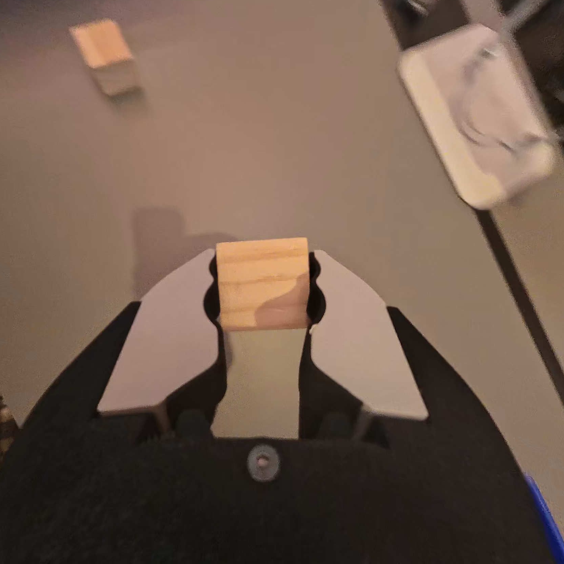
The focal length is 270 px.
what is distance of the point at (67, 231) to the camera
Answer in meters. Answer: About 0.267 m.
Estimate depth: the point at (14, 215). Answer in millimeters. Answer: The camera is 255 mm from the point at (14, 215).
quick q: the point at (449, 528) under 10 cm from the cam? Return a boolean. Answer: true
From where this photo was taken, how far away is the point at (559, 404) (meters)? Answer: Roughly 0.406 m.
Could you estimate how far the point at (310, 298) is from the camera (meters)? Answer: 0.106 m or so.
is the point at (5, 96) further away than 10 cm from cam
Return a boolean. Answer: true
